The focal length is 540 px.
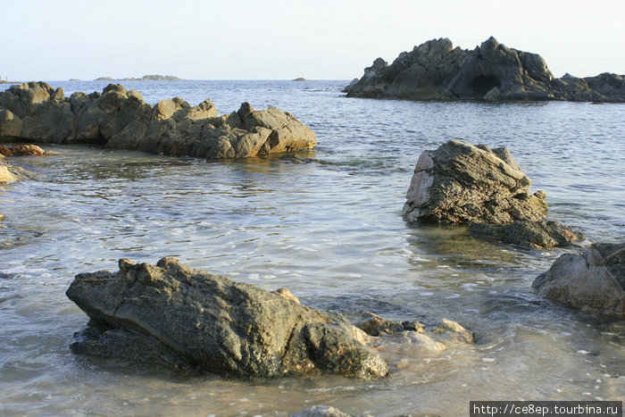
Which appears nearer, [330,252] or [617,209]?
[330,252]

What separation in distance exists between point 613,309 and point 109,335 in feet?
14.1

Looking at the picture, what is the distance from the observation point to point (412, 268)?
6297 millimetres

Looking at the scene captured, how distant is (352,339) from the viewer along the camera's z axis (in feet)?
12.1

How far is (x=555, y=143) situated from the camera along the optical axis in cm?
2047

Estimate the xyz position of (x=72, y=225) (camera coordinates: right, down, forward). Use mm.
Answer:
(-3551, 251, 7984)

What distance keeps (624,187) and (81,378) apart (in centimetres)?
1163

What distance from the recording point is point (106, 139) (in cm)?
1961

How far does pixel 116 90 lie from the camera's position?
20484 millimetres

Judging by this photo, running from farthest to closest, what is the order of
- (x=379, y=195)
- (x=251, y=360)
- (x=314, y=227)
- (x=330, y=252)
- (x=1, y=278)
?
1. (x=379, y=195)
2. (x=314, y=227)
3. (x=330, y=252)
4. (x=1, y=278)
5. (x=251, y=360)

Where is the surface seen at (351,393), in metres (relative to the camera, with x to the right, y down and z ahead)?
(0.24, 1.16, 3.39)

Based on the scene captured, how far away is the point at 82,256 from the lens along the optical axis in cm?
642

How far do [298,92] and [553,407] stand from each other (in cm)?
7795

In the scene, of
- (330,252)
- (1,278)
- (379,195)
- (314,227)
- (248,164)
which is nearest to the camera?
(1,278)

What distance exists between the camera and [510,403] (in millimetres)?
3328

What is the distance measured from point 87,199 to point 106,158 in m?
6.76

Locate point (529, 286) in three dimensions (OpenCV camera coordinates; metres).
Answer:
(2.29, 0.82, 5.68)

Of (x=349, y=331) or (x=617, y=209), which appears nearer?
(x=349, y=331)

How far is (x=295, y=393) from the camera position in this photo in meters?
3.38

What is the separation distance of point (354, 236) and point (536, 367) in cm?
401

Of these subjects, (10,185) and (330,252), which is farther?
(10,185)

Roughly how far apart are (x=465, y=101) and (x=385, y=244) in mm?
49893

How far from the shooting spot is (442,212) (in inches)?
331
